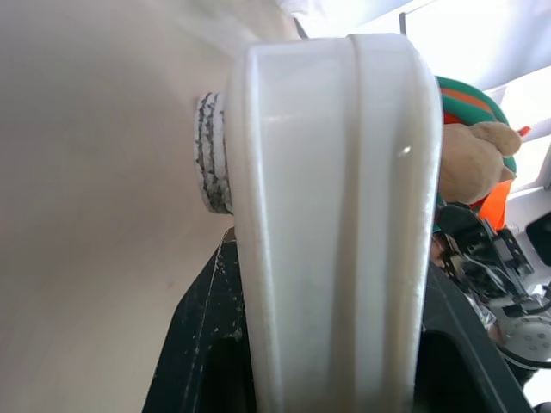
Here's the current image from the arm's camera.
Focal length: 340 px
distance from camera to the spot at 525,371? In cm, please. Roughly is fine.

32 cm

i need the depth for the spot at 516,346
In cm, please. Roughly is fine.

32 cm

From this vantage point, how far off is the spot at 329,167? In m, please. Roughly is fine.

0.06 m

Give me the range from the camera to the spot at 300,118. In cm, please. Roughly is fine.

6 cm

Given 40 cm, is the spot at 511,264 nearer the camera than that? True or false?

True

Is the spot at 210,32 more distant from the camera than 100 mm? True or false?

True

